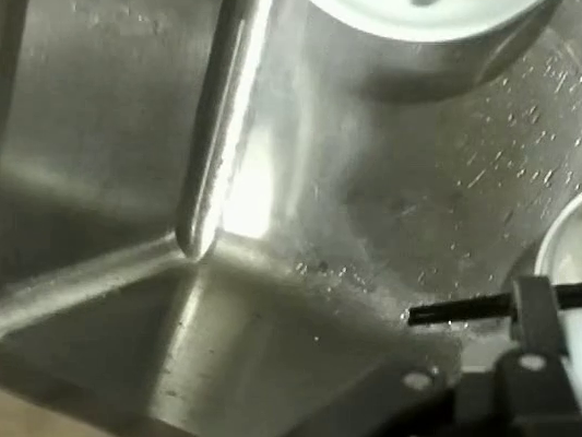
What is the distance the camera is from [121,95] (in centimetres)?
40.2

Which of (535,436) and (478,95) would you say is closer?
(535,436)

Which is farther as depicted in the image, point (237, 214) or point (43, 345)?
point (237, 214)

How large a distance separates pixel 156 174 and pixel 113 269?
0.06 metres

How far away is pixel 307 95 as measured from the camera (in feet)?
1.51

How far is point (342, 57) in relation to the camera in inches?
17.68

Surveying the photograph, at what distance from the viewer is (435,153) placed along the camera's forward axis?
43.5cm

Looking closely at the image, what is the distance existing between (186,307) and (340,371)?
0.09m

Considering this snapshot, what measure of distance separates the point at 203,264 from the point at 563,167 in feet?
0.70

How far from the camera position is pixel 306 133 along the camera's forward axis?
1.517ft

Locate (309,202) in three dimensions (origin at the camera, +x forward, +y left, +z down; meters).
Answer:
(0.465, -0.012, -0.009)

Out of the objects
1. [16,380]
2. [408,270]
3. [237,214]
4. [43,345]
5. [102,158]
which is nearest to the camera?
[16,380]

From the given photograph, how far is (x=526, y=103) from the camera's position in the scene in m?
0.41

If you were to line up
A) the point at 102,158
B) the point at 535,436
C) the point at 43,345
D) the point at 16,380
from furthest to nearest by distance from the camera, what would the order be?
1. the point at 102,158
2. the point at 43,345
3. the point at 16,380
4. the point at 535,436

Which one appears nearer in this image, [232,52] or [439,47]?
[439,47]

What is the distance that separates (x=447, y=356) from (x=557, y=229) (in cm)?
13.0

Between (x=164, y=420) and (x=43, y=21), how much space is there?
0.16 m

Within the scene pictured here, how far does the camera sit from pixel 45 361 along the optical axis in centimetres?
35.0

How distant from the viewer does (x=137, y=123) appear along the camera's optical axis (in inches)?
16.55

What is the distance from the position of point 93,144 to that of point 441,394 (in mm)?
303

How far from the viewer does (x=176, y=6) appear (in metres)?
0.42

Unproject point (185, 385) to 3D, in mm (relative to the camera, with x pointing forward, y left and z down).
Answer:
(371, 46, 75)

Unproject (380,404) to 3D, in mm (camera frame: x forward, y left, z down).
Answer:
(115, -13, 27)
